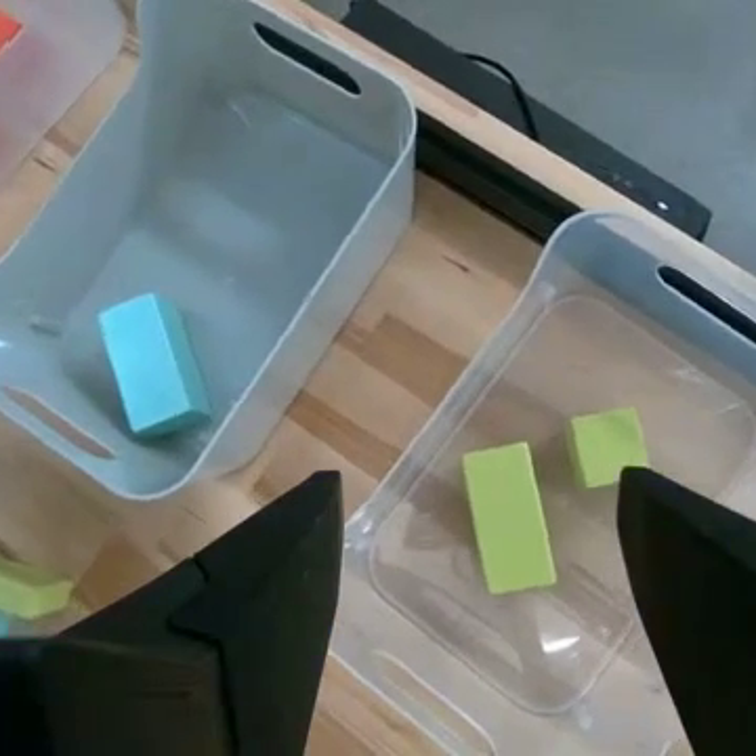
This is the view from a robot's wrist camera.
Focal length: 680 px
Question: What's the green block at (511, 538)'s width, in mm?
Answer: Approximately 30 mm

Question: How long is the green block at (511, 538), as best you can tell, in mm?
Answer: Approximately 60 mm

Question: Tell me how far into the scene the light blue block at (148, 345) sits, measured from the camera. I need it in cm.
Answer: Approximately 31.5 cm

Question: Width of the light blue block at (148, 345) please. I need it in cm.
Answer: Approximately 3.5 cm

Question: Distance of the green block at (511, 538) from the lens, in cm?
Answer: Approximately 28.8 cm

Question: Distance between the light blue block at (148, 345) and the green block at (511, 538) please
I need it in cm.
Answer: Approximately 18.7 cm

